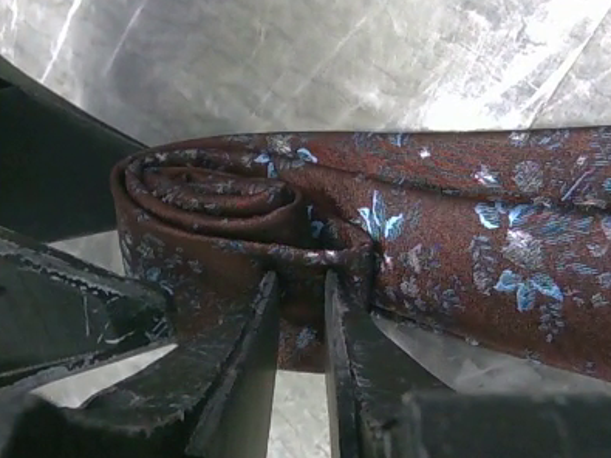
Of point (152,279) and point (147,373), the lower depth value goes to point (147,373).
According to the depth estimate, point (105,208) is 19.5 cm from the camera.
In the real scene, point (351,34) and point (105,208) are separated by 9.7 cm, point to point.
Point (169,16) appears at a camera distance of 19.4 cm.
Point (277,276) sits 14.5 cm from the camera.
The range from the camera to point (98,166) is 18.9 cm.
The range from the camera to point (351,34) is 15.0 cm.
